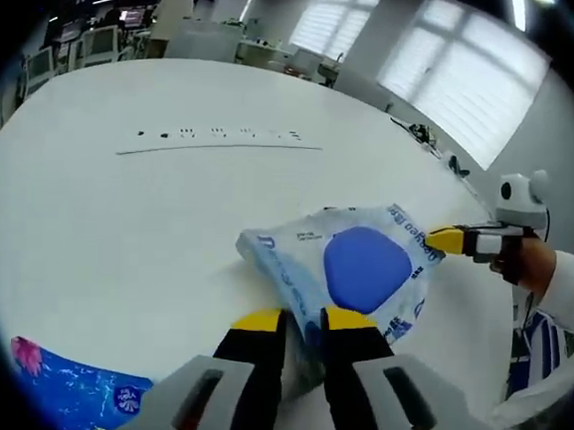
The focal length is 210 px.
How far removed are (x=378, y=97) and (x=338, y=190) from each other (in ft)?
4.93

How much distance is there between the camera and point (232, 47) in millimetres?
983

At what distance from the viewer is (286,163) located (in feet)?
0.84

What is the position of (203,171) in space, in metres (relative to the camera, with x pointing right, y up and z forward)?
(-0.084, 0.043, 0.195)

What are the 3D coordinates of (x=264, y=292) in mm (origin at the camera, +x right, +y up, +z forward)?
(-16, -54, 138)

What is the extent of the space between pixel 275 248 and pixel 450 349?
23.1cm

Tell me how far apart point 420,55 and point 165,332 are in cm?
285.7

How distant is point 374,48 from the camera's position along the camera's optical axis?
1.93 metres

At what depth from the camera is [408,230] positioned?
221 mm

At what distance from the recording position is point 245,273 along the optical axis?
14.3cm

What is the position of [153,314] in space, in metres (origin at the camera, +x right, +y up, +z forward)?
(-0.083, -0.060, 0.098)

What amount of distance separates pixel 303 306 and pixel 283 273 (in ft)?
0.08

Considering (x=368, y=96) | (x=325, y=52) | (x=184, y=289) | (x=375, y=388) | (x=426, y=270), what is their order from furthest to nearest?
(x=325, y=52), (x=368, y=96), (x=426, y=270), (x=184, y=289), (x=375, y=388)

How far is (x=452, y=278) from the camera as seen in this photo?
232 mm

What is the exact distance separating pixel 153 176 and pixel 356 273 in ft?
0.65

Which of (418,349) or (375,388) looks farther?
(418,349)

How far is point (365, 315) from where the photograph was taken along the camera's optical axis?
13.4 cm

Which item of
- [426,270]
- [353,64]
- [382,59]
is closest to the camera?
[426,270]

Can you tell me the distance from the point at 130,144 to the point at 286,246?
0.21 meters

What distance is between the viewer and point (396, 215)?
0.766ft

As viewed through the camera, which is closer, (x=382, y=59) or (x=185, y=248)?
(x=185, y=248)

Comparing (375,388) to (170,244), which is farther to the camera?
(170,244)

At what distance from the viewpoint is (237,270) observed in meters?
0.14
